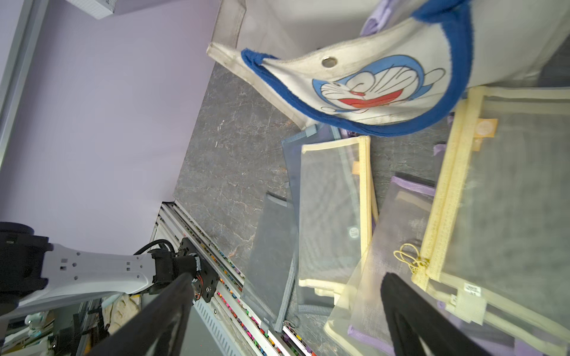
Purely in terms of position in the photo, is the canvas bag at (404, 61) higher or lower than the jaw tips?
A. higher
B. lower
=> A.
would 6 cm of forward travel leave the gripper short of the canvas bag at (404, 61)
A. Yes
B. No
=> A.
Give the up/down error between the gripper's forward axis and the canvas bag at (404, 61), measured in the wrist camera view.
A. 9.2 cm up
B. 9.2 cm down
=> A.
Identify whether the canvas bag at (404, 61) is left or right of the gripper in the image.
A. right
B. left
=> A.
